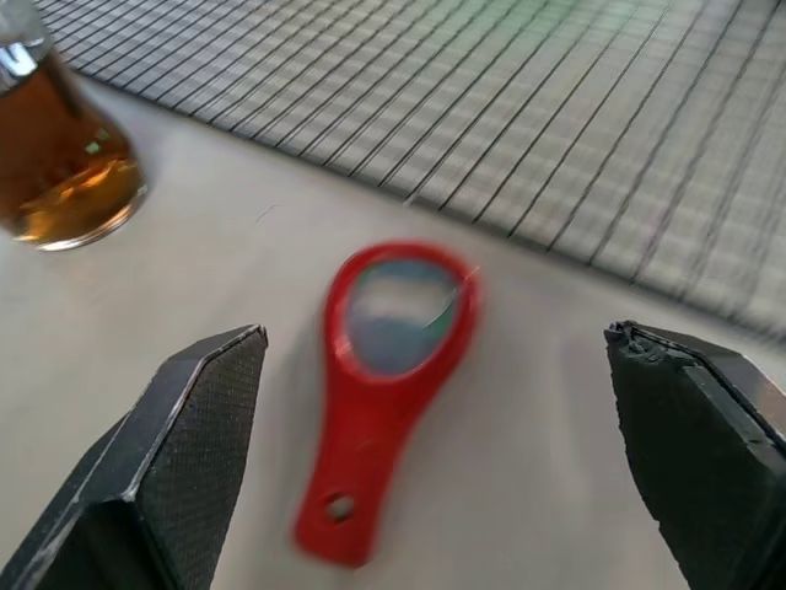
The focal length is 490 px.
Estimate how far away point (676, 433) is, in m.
0.07
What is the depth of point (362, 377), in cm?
12.5
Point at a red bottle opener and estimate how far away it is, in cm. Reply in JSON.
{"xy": [383, 380], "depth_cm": 12.5}
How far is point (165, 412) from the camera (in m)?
0.07
